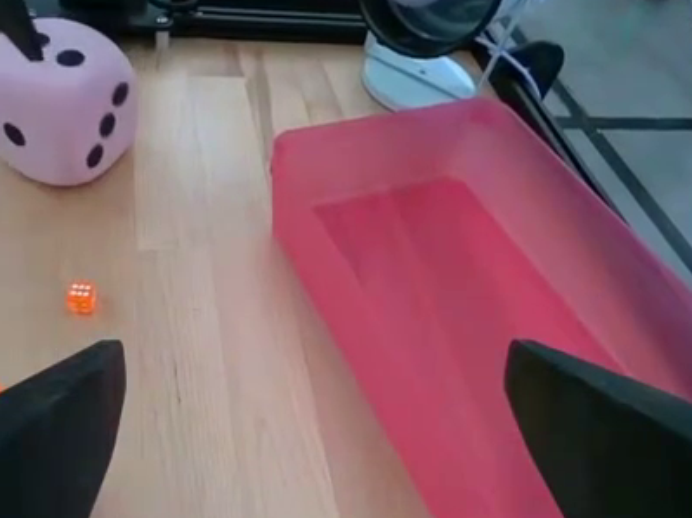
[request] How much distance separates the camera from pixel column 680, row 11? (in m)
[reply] around 2.992 m
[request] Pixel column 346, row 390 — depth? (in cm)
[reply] around 32.0 cm
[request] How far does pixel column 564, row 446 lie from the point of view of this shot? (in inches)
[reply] around 3.7 in
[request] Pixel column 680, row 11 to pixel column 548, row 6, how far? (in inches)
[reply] around 29.1 in
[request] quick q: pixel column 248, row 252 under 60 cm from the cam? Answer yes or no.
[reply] yes
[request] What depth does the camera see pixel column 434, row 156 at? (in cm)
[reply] around 43.2 cm
